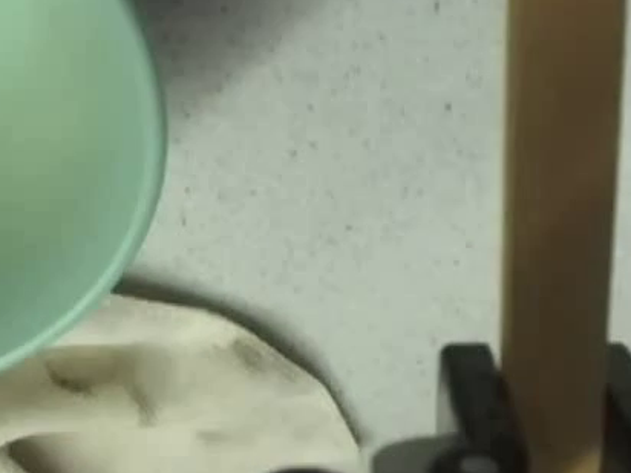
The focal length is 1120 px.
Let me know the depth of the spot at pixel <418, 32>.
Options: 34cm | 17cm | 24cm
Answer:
34cm
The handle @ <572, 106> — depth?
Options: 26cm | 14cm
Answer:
14cm
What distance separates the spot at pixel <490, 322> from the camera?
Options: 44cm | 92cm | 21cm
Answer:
44cm
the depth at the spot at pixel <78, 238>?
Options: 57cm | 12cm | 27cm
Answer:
27cm
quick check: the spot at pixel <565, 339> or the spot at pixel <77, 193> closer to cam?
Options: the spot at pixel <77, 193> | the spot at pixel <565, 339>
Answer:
the spot at pixel <565, 339>
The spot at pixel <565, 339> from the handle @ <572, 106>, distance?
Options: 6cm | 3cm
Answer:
3cm
